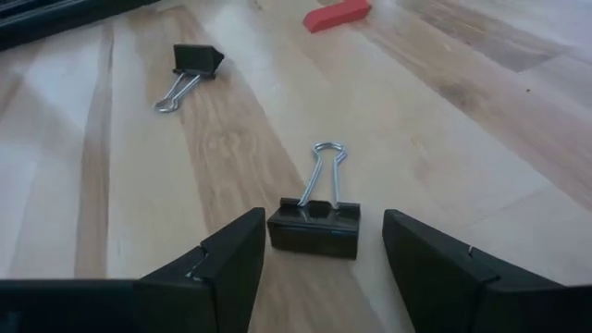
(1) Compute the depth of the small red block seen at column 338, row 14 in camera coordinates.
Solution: 22 centimeters.
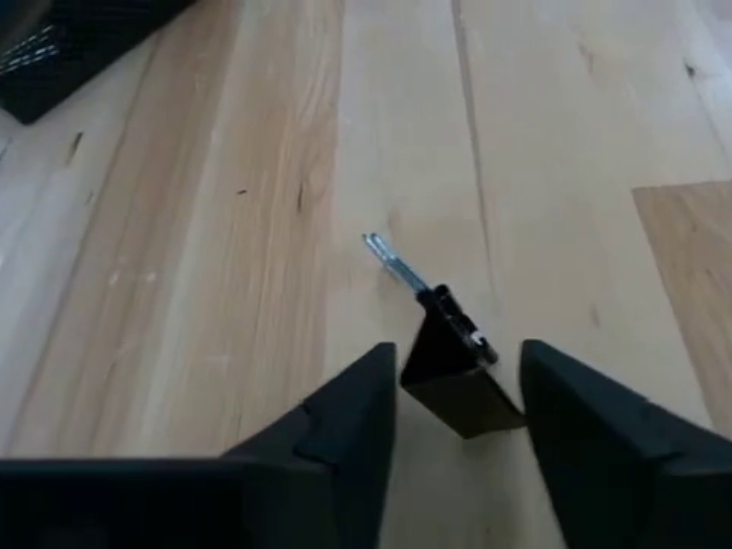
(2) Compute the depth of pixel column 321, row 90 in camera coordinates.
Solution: 18 centimeters.
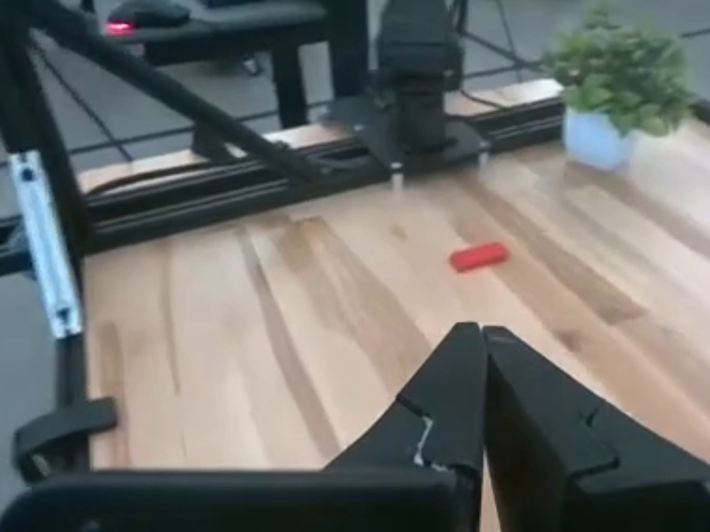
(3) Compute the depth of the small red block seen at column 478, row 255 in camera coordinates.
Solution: 53 centimeters.
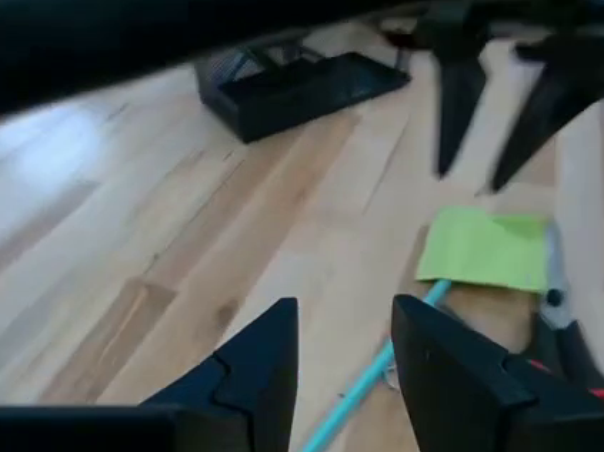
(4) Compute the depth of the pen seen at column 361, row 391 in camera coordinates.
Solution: 24 centimeters.
